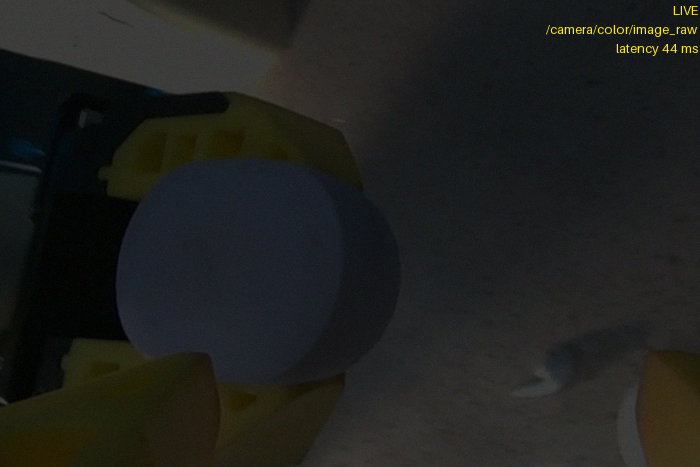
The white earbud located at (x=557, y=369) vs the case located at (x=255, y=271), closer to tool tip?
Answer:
It would be the case.
